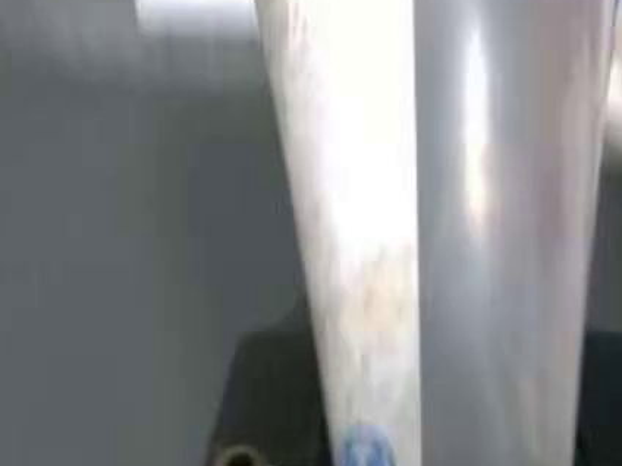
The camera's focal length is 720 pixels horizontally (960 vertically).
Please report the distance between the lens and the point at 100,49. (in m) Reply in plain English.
Seen from the camera, the point at 100,49 lies at a depth of 0.258 m.
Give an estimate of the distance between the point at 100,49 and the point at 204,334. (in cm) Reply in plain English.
Straight-line distance, the point at 100,49 to the point at 204,334: 10.2 cm.
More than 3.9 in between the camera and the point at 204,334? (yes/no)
Yes.
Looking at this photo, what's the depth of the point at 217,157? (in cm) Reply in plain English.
From the viewpoint of this photo, the point at 217,157 is 23.2 cm away.
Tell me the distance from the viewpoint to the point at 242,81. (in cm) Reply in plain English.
The point at 242,81 has a depth from the camera of 25.2 cm.
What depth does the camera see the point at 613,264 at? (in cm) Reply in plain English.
The camera sees the point at 613,264 at a depth of 20.9 cm.
